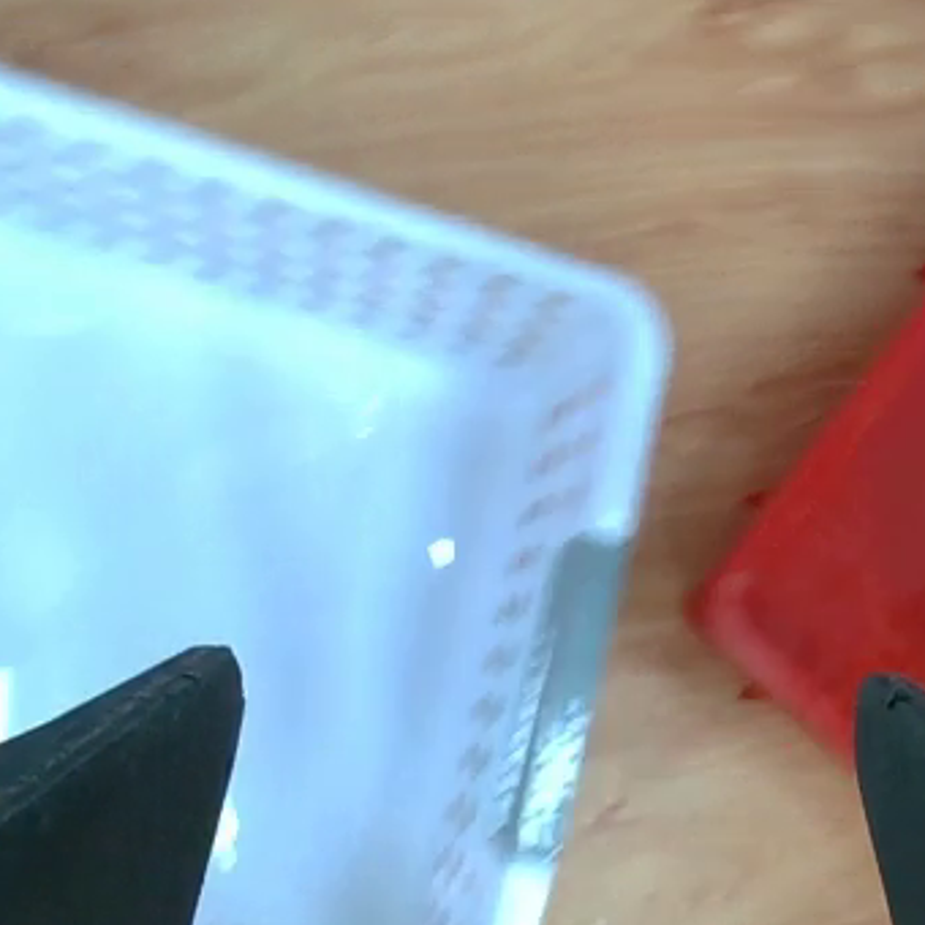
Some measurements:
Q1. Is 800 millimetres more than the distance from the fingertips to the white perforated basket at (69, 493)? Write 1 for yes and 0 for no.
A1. 1

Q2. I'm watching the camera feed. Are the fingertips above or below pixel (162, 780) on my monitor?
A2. above

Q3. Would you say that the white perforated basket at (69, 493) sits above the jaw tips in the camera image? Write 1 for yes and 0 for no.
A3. 1

